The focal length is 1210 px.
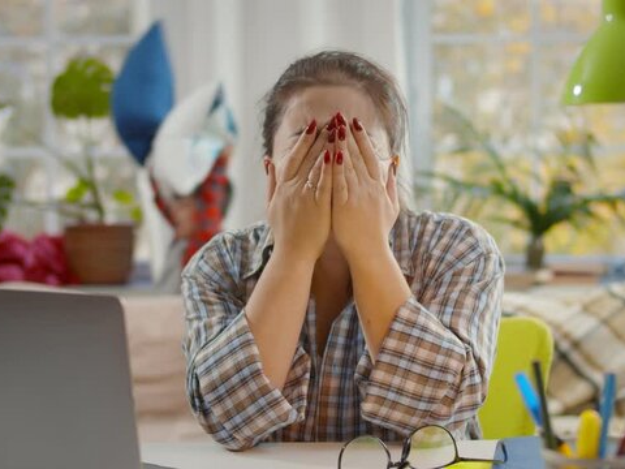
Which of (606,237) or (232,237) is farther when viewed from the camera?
(606,237)

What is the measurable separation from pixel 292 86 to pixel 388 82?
0.14m

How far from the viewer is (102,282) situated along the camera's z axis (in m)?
3.56

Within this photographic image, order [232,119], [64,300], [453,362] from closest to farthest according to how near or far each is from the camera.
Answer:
1. [64,300]
2. [453,362]
3. [232,119]

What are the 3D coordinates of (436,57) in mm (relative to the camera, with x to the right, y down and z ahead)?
(394, -559, 3831)

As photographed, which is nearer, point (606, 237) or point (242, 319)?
point (242, 319)

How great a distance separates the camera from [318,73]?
1632mm

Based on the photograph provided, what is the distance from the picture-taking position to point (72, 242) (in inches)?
139

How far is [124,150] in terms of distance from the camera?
382cm

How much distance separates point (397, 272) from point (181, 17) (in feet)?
7.56

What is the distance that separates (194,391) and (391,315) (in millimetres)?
261

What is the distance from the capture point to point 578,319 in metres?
3.22

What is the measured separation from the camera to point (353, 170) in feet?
5.05

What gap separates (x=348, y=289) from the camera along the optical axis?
1.66 meters

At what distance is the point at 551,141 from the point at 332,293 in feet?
7.42

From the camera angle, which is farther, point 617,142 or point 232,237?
point 617,142

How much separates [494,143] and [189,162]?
105cm

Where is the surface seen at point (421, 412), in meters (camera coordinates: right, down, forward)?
(0.13, 0.21, 1.45)

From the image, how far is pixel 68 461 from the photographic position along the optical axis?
1046mm

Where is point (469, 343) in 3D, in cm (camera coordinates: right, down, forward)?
(19, 13, 149)

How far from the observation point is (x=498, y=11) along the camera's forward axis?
3762 millimetres

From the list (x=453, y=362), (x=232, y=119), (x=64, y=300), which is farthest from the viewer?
(x=232, y=119)

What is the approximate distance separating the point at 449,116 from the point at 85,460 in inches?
113
